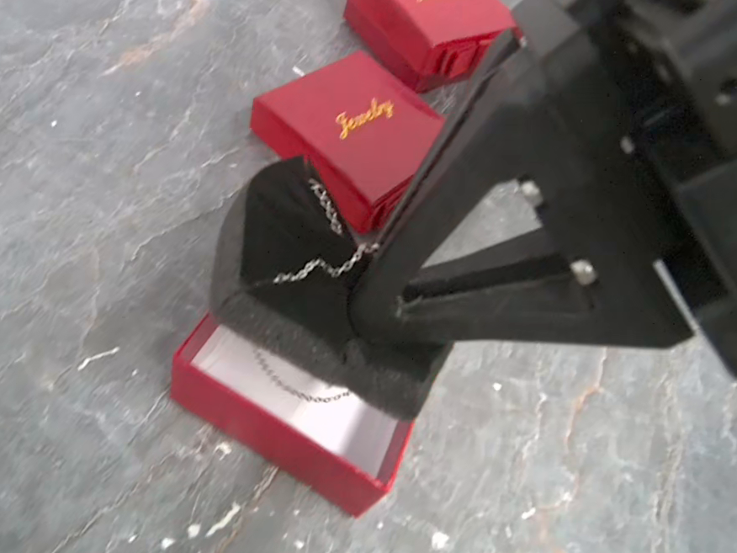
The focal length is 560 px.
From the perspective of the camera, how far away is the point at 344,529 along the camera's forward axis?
0.202m

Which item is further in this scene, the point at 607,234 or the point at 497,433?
the point at 497,433

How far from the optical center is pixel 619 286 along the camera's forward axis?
0.126 metres

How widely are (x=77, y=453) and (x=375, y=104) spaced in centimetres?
21.3

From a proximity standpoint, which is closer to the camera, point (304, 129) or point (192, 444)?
point (192, 444)

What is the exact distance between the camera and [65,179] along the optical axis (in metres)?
0.242

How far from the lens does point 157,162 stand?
0.868 feet

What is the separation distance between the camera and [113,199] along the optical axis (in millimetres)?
245

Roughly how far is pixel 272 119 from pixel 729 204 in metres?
0.224

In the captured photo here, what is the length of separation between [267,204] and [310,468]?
0.090 meters

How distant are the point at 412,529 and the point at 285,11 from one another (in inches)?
12.03

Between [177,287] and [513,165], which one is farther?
[177,287]

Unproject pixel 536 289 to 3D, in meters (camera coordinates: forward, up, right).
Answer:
(0.146, -0.003, 0.040)

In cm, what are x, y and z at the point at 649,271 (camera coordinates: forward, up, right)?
(12.2, 0.1, 5.6)

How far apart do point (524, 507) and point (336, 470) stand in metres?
0.084

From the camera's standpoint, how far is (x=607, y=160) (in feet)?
0.365

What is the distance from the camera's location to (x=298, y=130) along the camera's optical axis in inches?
10.83

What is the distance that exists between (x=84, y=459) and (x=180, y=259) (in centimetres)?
8.7

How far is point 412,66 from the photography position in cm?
34.1

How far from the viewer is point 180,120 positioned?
0.932 feet

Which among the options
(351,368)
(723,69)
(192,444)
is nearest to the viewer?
(723,69)

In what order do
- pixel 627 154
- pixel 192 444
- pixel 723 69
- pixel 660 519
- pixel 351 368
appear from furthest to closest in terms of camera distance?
pixel 660 519
pixel 192 444
pixel 351 368
pixel 627 154
pixel 723 69

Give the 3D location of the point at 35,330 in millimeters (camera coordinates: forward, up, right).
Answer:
(202, -19, -128)
